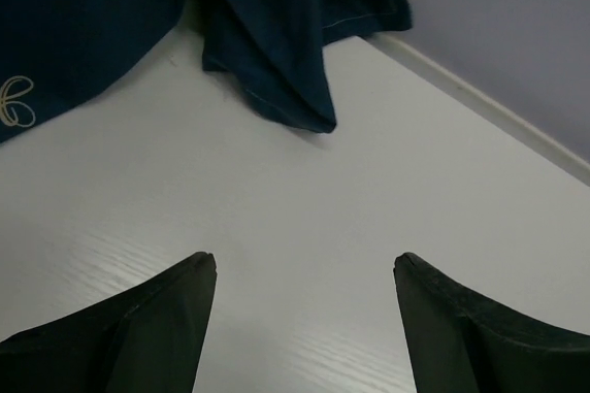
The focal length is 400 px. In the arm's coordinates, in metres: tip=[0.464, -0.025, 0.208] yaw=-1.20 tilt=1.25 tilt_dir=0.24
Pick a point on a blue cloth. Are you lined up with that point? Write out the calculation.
Blue cloth: pixel (112, 23)
Going straight down, the gripper lands at: (230, 311)
Error right in the picture ≈ -0.104 m
Error up in the picture ≈ 0.183 m
Picture right, in the arm's axes = (cos(yaw), sin(yaw)) = (cos(-1.20), sin(-1.20)) = (0.362, -0.932)
Picture up, in the arm's axes = (-sin(yaw), cos(yaw)) = (0.932, 0.362)
Move = error right · picture right + error up · picture up = -0.104 · (0.362, -0.932) + 0.183 · (0.932, 0.362) = (0.133, 0.163) m
New position = tip + move = (0.464, -0.025) + (0.133, 0.163) = (0.597, 0.138) m
Distance to move = √(0.133² + 0.163²) = 0.210 m
Lined up (within 0.02 m)? 0.210 ≥ 0.02, so no
